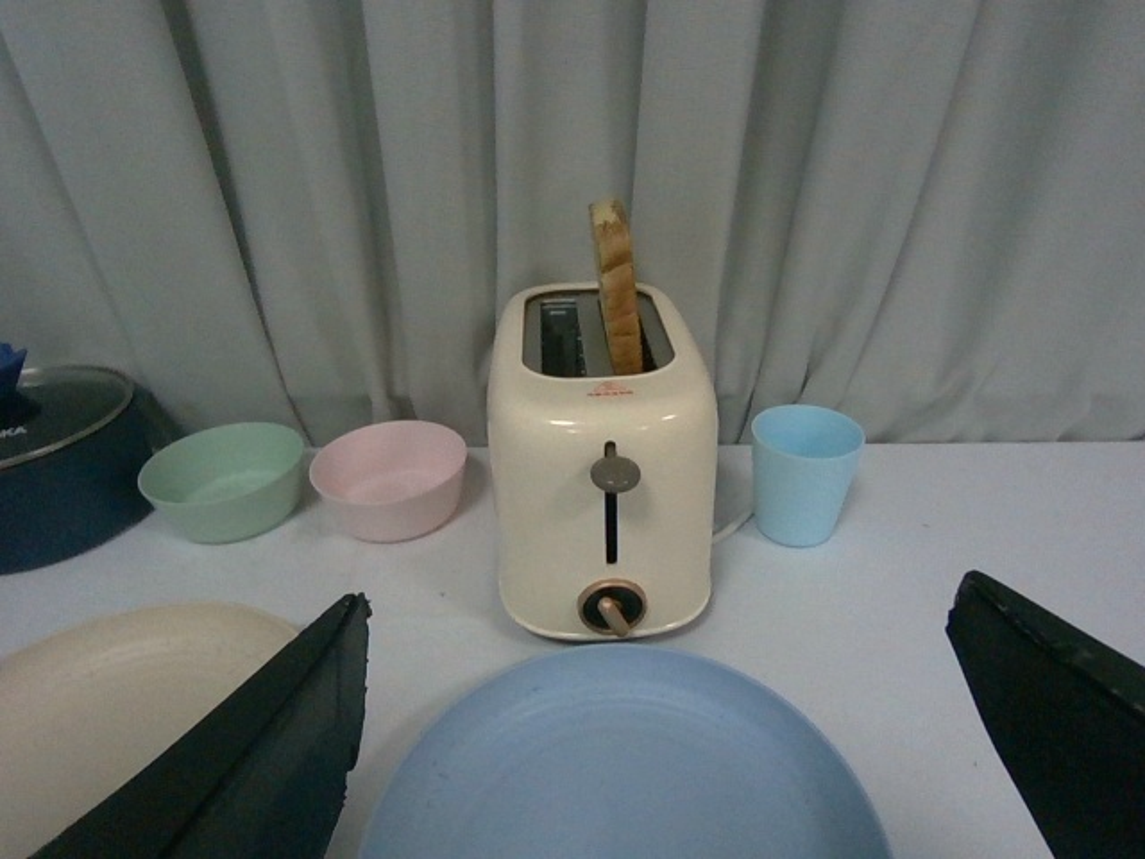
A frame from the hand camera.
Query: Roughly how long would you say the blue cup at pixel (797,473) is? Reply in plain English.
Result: I'd guess 0.099 metres.
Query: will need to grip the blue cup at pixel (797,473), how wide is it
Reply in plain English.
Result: Best guess: 0.063 metres.
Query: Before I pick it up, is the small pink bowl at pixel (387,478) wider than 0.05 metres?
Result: Yes
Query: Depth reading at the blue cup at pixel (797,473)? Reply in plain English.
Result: I'd estimate 0.457 metres.
